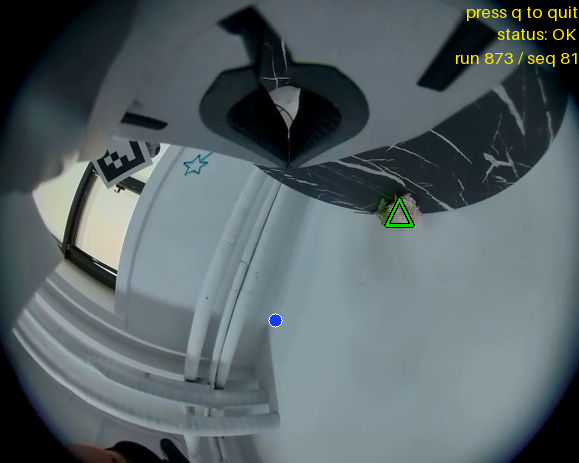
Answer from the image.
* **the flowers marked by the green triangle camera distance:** 35.0 cm
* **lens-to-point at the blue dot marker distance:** 95.0 cm
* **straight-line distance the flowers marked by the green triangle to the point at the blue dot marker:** 105.4 cm
